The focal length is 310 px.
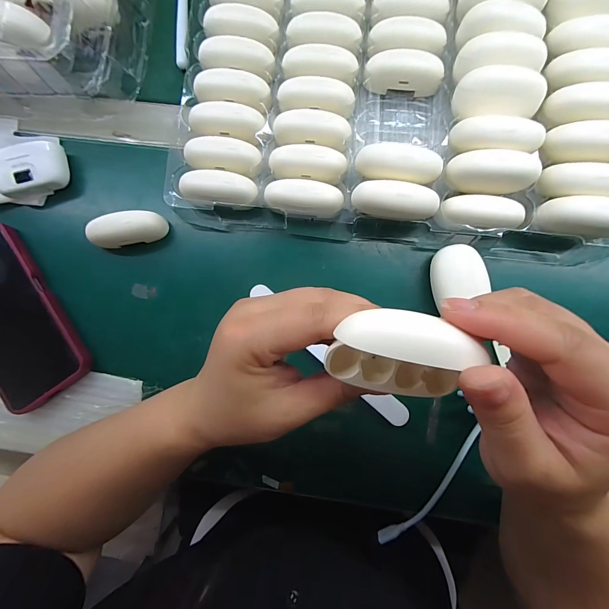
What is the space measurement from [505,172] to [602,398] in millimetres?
198

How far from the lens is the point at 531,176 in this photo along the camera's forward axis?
0.25 meters

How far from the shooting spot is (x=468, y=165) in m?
0.25

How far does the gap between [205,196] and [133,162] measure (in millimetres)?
94

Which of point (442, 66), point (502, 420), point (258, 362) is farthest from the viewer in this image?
point (442, 66)

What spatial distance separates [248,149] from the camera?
26.8cm

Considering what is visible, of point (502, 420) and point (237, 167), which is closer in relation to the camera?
point (502, 420)

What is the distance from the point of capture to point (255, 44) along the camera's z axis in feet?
0.90

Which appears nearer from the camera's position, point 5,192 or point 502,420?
point 502,420

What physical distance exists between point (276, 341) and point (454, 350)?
74 mm

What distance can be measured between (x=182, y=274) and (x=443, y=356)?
9.69 inches

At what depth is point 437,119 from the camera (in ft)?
0.94

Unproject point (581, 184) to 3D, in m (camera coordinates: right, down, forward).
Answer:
(0.208, -0.090, 0.236)

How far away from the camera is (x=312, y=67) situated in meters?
0.28

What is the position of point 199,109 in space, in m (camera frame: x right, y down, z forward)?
(-0.092, -0.172, 0.277)

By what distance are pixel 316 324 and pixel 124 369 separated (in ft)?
0.76

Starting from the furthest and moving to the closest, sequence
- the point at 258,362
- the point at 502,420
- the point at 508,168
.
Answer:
the point at 508,168 → the point at 258,362 → the point at 502,420

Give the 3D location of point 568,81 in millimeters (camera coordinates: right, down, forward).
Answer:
(210, -178, 251)

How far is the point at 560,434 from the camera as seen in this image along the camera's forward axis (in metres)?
0.13

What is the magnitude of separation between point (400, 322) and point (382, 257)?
0.17m

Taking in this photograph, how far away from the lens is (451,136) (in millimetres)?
261

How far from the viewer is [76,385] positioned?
0.947ft

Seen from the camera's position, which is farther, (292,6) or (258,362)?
(292,6)
